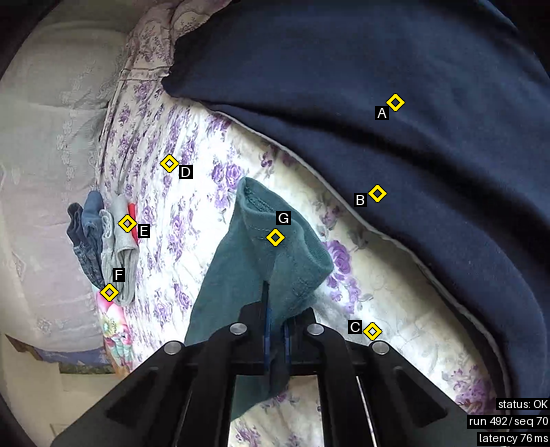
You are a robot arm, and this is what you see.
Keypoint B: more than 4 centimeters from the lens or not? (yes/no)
Yes

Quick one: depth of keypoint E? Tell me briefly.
The depth of keypoint E is 38.8 centimeters.

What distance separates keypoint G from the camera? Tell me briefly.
The depth of keypoint G is 10.8 centimeters.

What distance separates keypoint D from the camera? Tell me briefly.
In this image, the depth of keypoint D is roughly 27.4 centimeters.

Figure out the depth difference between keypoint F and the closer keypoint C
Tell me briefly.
Depth-wise, keypoint F exceeds keypoint C by 32.3 centimeters.

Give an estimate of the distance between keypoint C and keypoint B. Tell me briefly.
As the crow flies, keypoint C to keypoint B is 5.8 centimeters.

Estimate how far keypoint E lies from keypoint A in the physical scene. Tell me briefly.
The distance from keypoint A to keypoint E is 50.3 centimeters.

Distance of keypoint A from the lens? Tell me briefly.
The depth of keypoint A is 6.7 centimeters.

